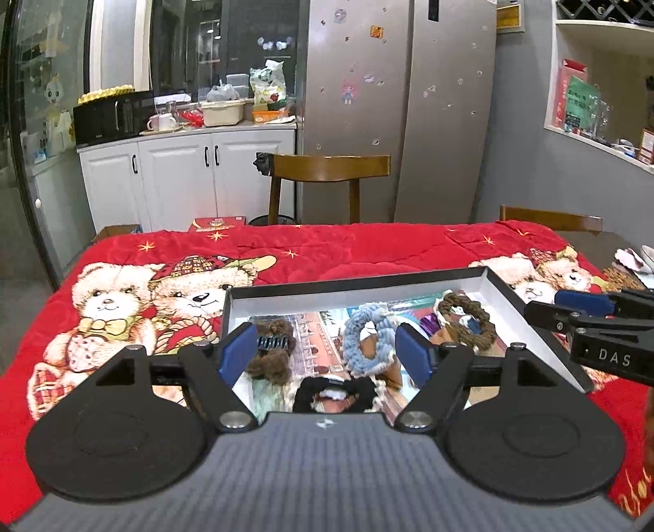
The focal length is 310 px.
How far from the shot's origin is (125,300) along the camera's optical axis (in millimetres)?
322

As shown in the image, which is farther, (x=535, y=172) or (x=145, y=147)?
(x=145, y=147)

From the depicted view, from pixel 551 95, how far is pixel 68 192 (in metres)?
2.642

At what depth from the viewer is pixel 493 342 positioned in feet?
0.870

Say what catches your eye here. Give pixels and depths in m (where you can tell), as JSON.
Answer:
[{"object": "black scrunchie", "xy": [333, 395], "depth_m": 0.225}, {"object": "red bear blanket", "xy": [319, 250], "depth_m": 0.453}, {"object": "blue braided ring", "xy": [366, 338]}, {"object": "shallow box", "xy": [507, 309], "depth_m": 0.318}, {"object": "brown fuzzy clip", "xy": [273, 353], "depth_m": 0.239}]

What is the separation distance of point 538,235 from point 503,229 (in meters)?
0.089

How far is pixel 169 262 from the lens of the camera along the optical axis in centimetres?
39.9

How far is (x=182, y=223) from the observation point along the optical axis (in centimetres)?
167.8

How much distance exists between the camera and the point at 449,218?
152.1cm

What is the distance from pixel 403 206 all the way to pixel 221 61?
151.0cm

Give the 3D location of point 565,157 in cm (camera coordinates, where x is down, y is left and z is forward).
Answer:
(-40.8, -97.1, 91.7)

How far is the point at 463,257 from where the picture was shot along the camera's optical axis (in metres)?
0.457

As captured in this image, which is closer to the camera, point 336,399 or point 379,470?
point 379,470

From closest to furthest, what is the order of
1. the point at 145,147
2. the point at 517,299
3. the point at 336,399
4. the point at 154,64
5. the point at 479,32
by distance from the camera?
1. the point at 336,399
2. the point at 517,299
3. the point at 479,32
4. the point at 145,147
5. the point at 154,64

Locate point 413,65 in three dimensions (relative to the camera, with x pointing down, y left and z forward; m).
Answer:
(-0.830, -0.375, 1.100)

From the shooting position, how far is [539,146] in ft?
3.432

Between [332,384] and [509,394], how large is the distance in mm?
184

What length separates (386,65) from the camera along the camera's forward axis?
109.2 centimetres
